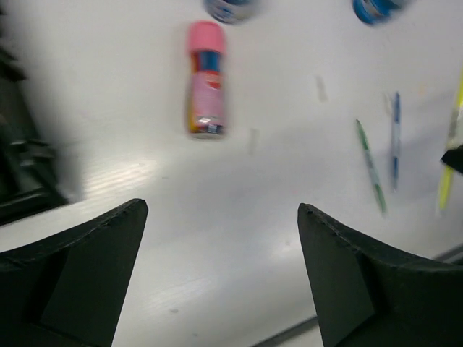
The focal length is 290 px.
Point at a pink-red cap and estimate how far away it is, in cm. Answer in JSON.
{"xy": [206, 36], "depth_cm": 30.8}
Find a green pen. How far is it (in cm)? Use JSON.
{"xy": [372, 170], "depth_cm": 39.8}
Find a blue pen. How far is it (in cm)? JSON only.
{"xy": [396, 126], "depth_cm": 40.6}
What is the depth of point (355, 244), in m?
0.088
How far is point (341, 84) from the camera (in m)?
0.387
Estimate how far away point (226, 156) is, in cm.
35.2
